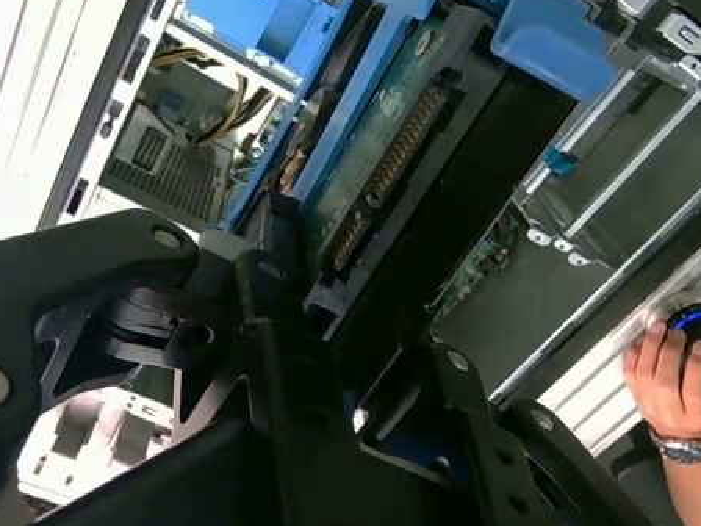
The spot at x=199, y=64 lies at roughly 47.6cm from the camera.
The scene depth at the spot at x=324, y=232 is 13.0cm.
Between the spot at x=324, y=232 and the spot at x=454, y=187, the distance is 3.0cm.
The estimated depth of the spot at x=445, y=363 from the camera is 12.6cm.
The straight-line distance between the spot at x=446, y=152 and the spot at x=82, y=126 is 28.0cm.
Seen from the camera, the spot at x=454, y=187 lies at a depth of 11.3cm.
The front-to-back separation from the spot at x=446, y=152 back to the spot at x=640, y=5 is 22.0cm.
